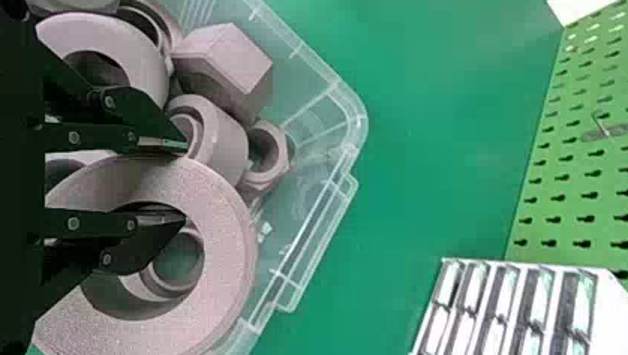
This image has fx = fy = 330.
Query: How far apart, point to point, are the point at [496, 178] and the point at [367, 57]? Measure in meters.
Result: 0.361 meters
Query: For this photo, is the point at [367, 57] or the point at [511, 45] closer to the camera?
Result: the point at [367, 57]
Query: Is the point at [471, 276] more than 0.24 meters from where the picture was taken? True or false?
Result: true
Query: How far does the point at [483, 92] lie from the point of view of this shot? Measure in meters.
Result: 0.676 meters
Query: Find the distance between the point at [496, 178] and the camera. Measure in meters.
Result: 0.646 meters
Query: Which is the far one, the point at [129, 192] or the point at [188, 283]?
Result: the point at [188, 283]
